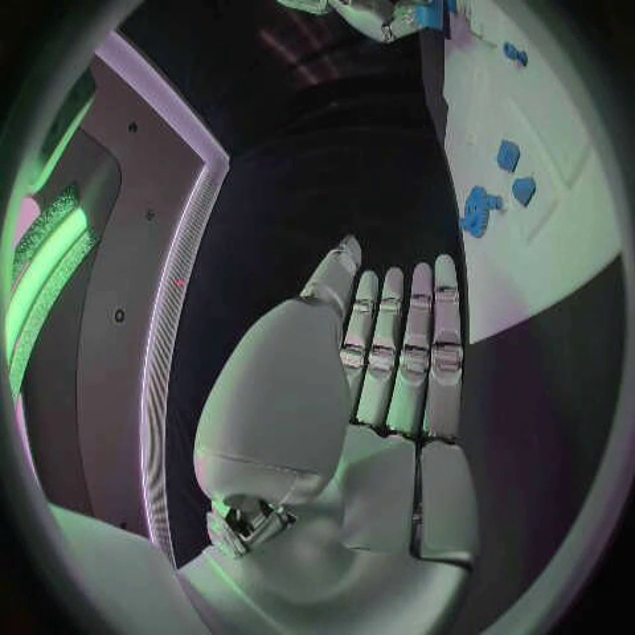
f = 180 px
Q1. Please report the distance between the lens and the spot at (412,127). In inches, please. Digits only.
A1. 28.5

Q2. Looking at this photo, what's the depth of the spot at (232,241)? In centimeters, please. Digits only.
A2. 103.8

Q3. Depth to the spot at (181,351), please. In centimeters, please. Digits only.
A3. 104.8

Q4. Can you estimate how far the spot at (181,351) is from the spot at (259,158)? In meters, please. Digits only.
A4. 1.308

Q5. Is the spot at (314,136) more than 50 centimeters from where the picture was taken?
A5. Yep.

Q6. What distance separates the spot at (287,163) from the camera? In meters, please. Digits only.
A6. 1.007

